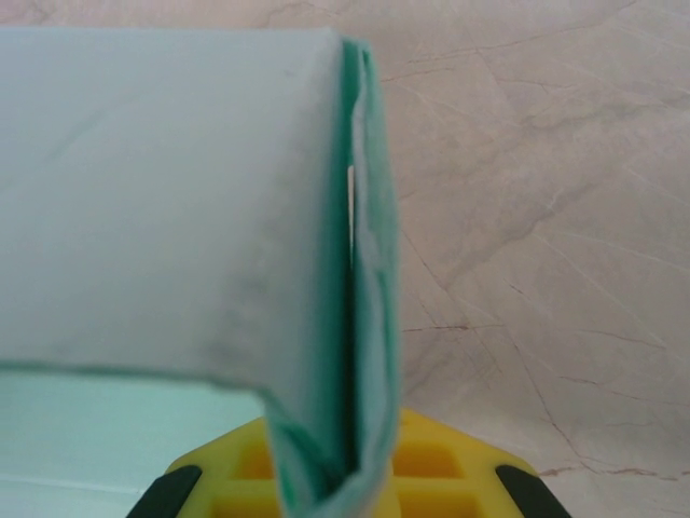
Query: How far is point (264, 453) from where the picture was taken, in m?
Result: 0.071m.
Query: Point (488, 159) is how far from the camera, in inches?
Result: 6.6in.
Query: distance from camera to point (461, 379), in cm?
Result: 15.4cm.
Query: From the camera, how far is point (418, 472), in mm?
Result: 72mm.
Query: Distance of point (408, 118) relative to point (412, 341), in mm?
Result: 95mm.
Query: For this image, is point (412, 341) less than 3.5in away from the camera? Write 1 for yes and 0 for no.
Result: 0
